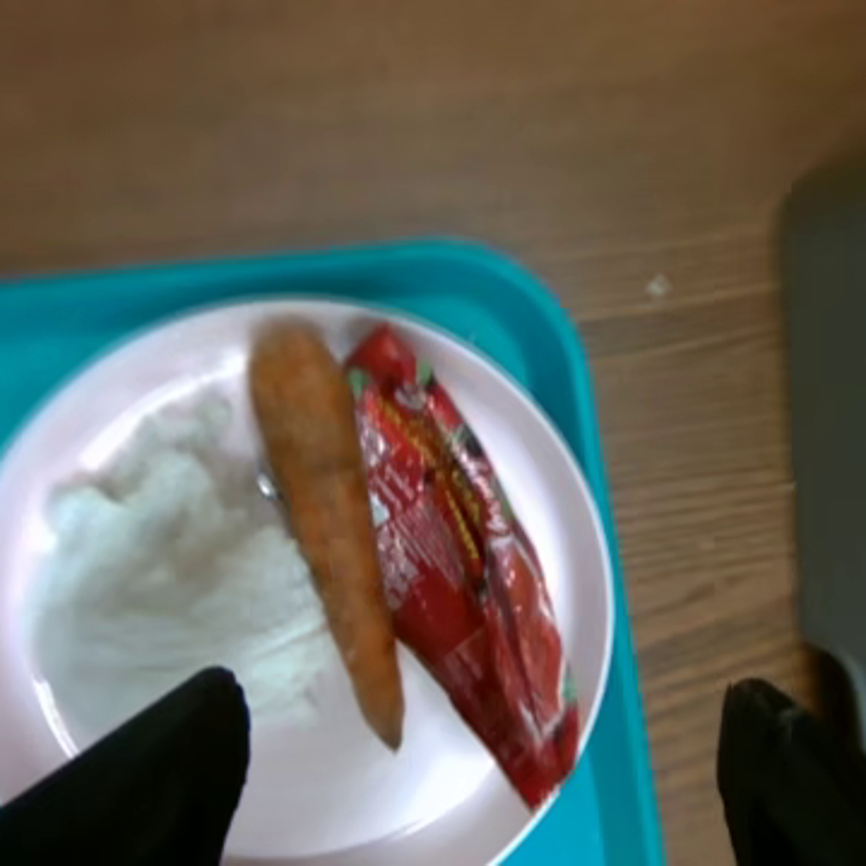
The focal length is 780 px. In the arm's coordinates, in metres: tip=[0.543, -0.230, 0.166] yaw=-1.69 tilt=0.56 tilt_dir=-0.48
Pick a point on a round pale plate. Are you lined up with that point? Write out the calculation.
Round pale plate: pixel (347, 804)
Where the gripper would land: (380, 579)
Offset right in the image ~ -0.006 m
Offset up in the image ~ -0.073 m
Image right, in the arm's axes = (cos(yaw), sin(yaw)) = (cos(-1.69), sin(-1.69)) = (-0.119, -0.993)
Image up, in the arm's axes = (-sin(yaw), cos(yaw)) = (0.993, -0.119)
Move = offset right * image right + offset up * image up = -0.006 * (-0.119, -0.993) + (-0.073) * (0.993, -0.119) = (-0.072, 0.015) m
New position = tip + move = (0.543, -0.230) + (-0.072, 0.015) = (0.471, -0.215) m
Distance to move = sqrt((-0.072)**2 + 0.015**2) = 0.074 m
Lined up (within 0.02 m)? 0.074 >= 0.02, so no
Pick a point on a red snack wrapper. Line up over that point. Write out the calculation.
Red snack wrapper: pixel (465, 585)
Where the gripper would land: (380, 579)
Offset right in the image ~ 0.024 m
Offset up in the image ~ -0.002 m
Image right, in the arm's axes = (cos(yaw), sin(yaw)) = (cos(-1.69), sin(-1.69)) = (-0.119, -0.993)
Image up, in the arm's axes = (-sin(yaw), cos(yaw)) = (0.993, -0.119)
Move = offset right * image right + offset up * image up = 0.024 * (-0.119, -0.993) + (-0.002) * (0.993, -0.119) = (-0.005, -0.024) m
New position = tip + move = (0.543, -0.230) + (-0.005, -0.024) = (0.538, -0.254) m
Distance to move = sqrt((-0.005)**2 + (-0.024)**2) = 0.025 m
Already lined up (within 0.02 m)? 0.025 >= 0.02, so no
